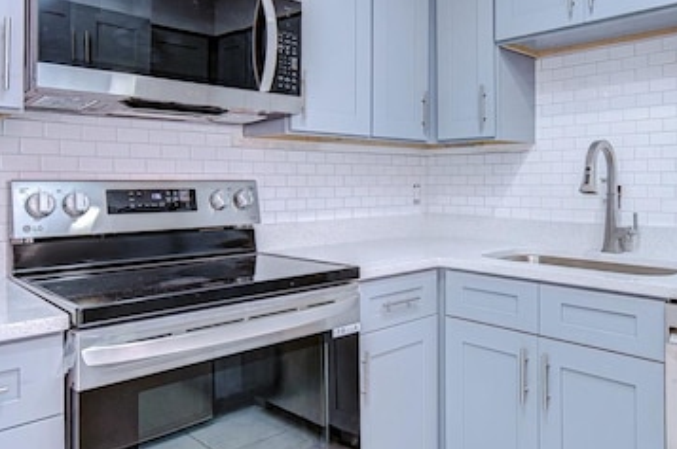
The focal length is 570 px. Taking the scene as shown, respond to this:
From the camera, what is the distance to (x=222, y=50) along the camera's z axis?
6.24 feet

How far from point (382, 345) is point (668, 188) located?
1308mm

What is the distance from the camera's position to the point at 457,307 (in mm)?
2170

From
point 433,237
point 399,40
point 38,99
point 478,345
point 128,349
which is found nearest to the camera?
point 128,349

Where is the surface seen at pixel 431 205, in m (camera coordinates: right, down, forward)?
(0.53, -0.11, 3.12)

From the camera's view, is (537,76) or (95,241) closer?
(95,241)

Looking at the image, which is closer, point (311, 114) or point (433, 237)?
point (311, 114)

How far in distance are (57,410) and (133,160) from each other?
3.22 feet

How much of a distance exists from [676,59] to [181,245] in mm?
2049

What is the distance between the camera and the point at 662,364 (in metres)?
1.58

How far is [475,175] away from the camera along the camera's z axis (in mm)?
2886

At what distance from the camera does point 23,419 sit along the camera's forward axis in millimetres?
1320

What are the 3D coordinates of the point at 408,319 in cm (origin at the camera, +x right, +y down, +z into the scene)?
(27, 35, 213)

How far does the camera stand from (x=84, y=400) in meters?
1.35

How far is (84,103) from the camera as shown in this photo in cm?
177

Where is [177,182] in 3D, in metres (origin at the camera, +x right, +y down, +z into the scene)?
(-0.58, -0.16, 2.17)

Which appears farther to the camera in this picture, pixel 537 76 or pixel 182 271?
pixel 537 76

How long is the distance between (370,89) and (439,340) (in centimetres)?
108

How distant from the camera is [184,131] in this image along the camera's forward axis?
222 centimetres

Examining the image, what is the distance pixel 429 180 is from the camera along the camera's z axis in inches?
123

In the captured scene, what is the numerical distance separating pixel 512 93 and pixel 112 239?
5.71ft

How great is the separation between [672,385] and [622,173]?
3.40ft

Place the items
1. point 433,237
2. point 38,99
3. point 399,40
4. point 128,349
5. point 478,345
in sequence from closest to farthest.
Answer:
point 128,349
point 38,99
point 478,345
point 399,40
point 433,237
